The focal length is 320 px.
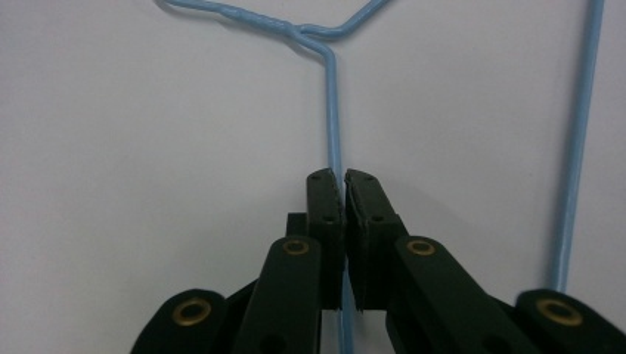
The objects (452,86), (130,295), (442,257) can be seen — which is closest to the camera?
(442,257)

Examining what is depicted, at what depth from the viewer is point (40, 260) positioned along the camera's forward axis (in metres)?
0.109

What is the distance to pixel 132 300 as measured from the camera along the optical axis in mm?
104

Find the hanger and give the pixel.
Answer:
[331, 111]

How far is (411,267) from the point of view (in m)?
0.063

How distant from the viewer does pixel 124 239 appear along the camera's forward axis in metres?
0.111

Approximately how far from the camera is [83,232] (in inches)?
4.41

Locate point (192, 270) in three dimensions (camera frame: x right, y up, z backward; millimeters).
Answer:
(-40, -31, -107)

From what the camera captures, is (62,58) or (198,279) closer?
(198,279)

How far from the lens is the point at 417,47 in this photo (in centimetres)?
13.4

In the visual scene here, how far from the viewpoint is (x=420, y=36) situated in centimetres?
13.6

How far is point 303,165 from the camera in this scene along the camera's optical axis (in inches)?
4.65

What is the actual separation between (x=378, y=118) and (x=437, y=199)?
37 mm

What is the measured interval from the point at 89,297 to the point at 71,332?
0.036ft

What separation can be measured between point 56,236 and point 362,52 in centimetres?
13.5

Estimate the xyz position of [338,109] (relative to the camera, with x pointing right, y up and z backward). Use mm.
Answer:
(10, 26, -125)

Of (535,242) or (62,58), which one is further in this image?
(62,58)

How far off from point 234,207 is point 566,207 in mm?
116
